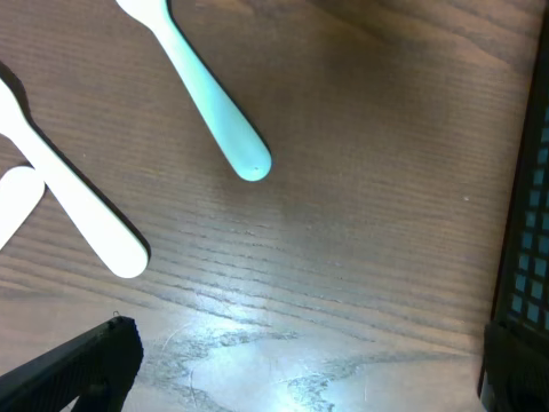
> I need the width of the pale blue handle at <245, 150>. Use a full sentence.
A gripper closing on the pale blue handle at <245, 150> needs an opening of about 1.8 centimeters.
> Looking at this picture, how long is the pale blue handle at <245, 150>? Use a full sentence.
End to end, the pale blue handle at <245, 150> spans about 10.2 centimeters.
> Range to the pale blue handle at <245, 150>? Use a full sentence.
Measured from the camera, the pale blue handle at <245, 150> is 21.4 centimeters away.
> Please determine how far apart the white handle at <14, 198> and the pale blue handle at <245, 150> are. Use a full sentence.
Measured in 3D, the distance from the white handle at <14, 198> to the pale blue handle at <245, 150> is 13.3 centimeters.
